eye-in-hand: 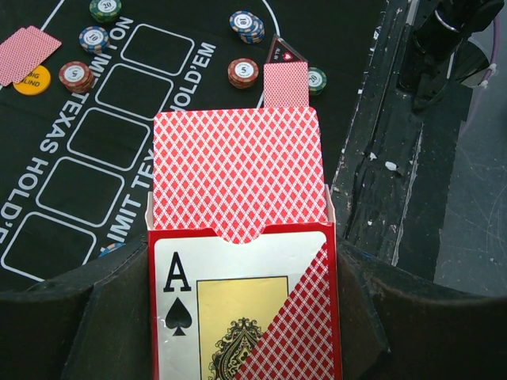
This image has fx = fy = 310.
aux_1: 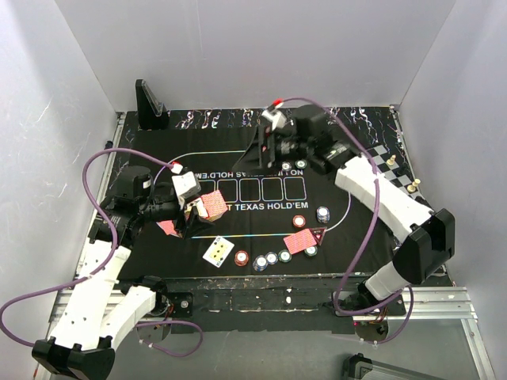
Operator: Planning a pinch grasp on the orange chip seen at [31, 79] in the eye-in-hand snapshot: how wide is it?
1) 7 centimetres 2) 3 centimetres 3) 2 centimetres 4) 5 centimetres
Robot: 4) 5 centimetres
